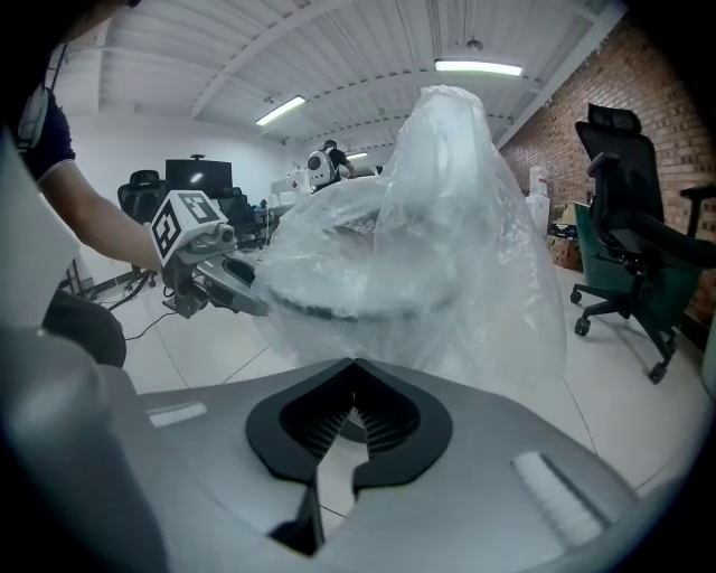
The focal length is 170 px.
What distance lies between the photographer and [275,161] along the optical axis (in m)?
3.675

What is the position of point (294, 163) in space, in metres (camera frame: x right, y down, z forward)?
(-1.801, -3.404, 4.181)

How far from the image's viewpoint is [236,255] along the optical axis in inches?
8.57

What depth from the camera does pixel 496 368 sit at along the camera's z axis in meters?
0.315

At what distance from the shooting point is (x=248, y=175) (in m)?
3.135

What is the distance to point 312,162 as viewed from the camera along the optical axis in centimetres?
187.6

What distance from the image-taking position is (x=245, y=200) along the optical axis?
2676mm

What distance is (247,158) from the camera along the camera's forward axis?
299.5 cm

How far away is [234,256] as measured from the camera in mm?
213

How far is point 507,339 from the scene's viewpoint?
1.287 feet
